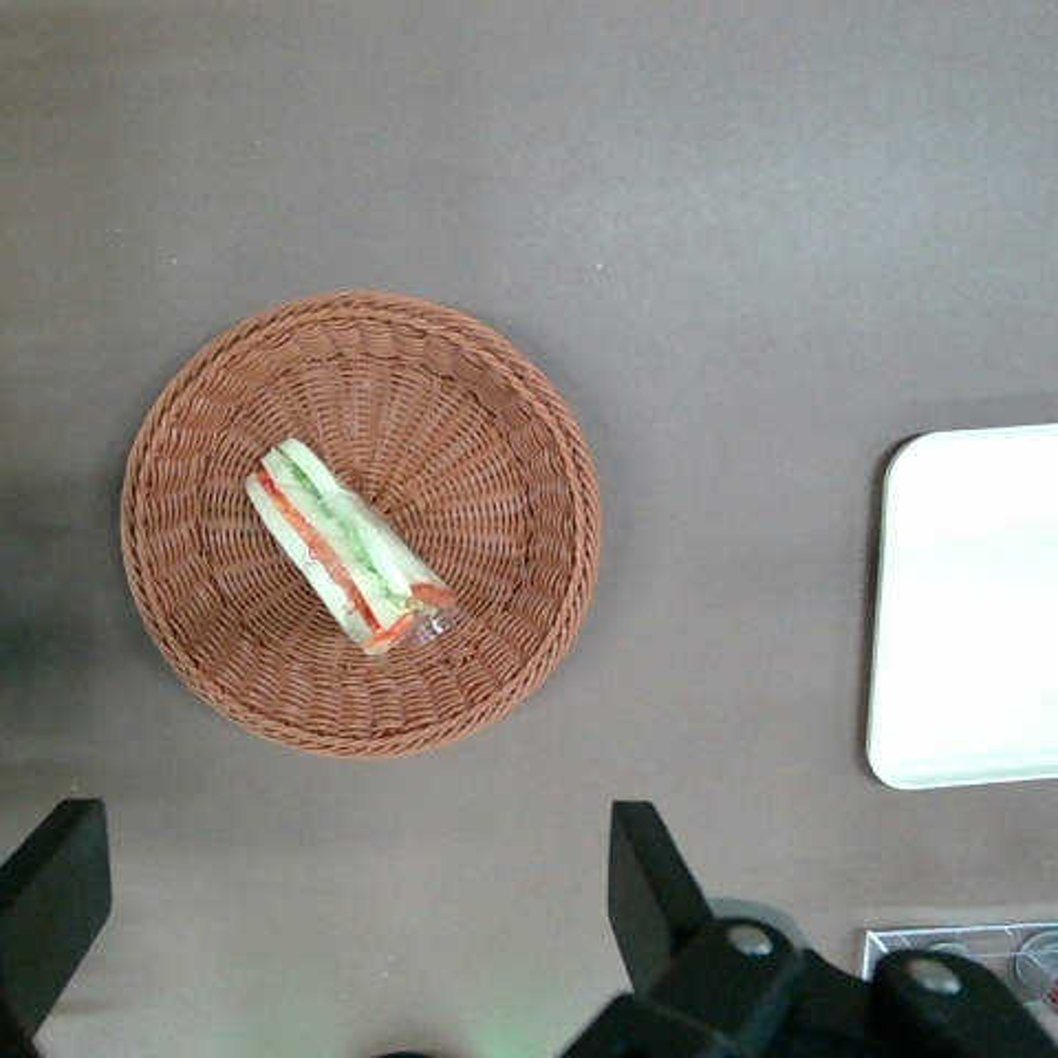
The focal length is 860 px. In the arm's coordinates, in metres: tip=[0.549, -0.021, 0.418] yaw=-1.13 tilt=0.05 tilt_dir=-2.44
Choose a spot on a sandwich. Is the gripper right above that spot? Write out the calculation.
Sandwich: pixel (347, 547)
Going straight down, the gripper lands at: (398, 487)
Error right in the picture ≈ -0.028 m
Error up in the picture ≈ -0.022 m
Picture right, in the arm's axes = (cos(yaw), sin(yaw)) = (cos(-1.13), sin(-1.13)) = (0.427, -0.904)
Picture up, in the arm's axes = (-sin(yaw), cos(yaw)) = (0.904, 0.427)
Move = error right * picture right + error up * picture up = -0.028 * (0.427, -0.904) + (-0.022) * (0.904, 0.427) = (-0.032, 0.016) m
Target = tip + move = (0.549, -0.021) + (-0.032, 0.016) = (0.517, -0.005) m
Distance to move = sqrt((-0.032)^2 + 0.016^2) = 0.036 m
Lined up (within 0.02 m)? 0.036 >= 0.02, so no
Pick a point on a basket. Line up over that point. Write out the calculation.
Basket: pixel (192, 596)
Going straight down, the gripper lands at: (398, 487)
Error right in the picture ≈ -0.134 m
Error up in the picture ≈ -0.068 m
Picture right, in the arm's axes = (cos(yaw), sin(yaw)) = (cos(-1.13), sin(-1.13)) = (0.427, -0.904)
Picture up, in the arm's axes = (-sin(yaw), cos(yaw)) = (0.904, 0.427)
Move = error right * picture right + error up * picture up = -0.134 * (0.427, -0.904) + (-0.068) * (0.904, 0.427) = (-0.119, 0.092) m
Target = tip + move = (0.549, -0.021) + (-0.119, 0.092) = (0.430, 0.071) m
Distance to move = sqrt((-0.119)^2 + 0.092^2) = 0.150 m
Already lined up (within 0.02 m)? 0.150 >= 0.02, so no
